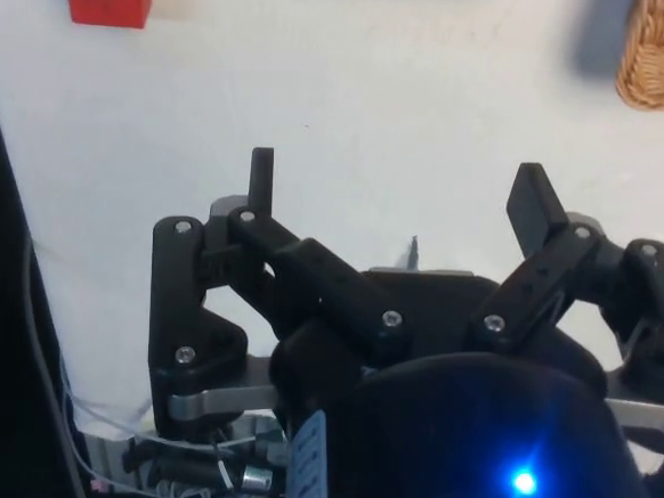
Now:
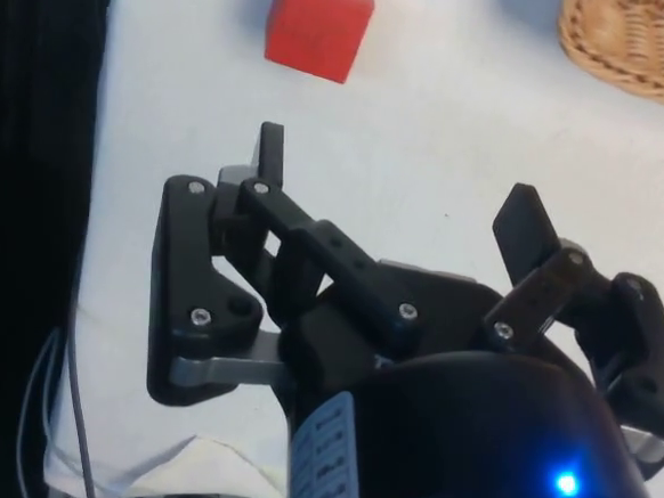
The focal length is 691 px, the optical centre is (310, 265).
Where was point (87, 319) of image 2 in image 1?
[52, 279]
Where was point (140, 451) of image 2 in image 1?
[143, 389]
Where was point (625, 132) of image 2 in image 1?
[429, 15]
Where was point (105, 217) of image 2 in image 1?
[31, 187]
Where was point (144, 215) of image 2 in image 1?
[60, 179]
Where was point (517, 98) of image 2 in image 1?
[320, 7]
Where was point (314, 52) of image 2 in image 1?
[109, 8]
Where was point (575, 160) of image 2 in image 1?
[396, 50]
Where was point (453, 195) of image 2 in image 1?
[305, 106]
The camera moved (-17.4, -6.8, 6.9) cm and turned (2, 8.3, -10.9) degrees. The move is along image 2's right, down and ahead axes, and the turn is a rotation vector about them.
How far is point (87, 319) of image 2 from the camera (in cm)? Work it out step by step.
In image 1: (52, 279)
Lens distortion: small
With the camera's turn undone = (52, 279) rotated by (-2, -8.3, 10.9) degrees = (-69, 242)
Parallax in x = -69 - 87 = -156 px
Pixels from centre = -69 - 310 = -379 px
Depth = (focal length · move right - pixels from centre · move ahead) / parallax = (691 · (-17.4) - (-379) · 6.9) / (-156) = (-12023.4 - (-2615.1)) / (-156) = -9408.3 / (-156) = 60.3 cm
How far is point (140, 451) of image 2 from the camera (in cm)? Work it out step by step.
In image 1: (143, 389)
Lens distortion: small
With the camera's turn undone = (143, 389) rotated by (-2, -8.3, 10.9) degrees = (7, 375)
Parallax in x = 7 - 140 = -133 px
Pixels from centre = 7 - 310 = -303 px
Depth = (focal length · move right - pixels from centre · move ahead) / parallax = (691 · (-17.4) - (-303) · 6.9) / (-133) = (-12023.4 - (-2090.7)) / (-133) = -9932.7 / (-133) = 74.7 cm
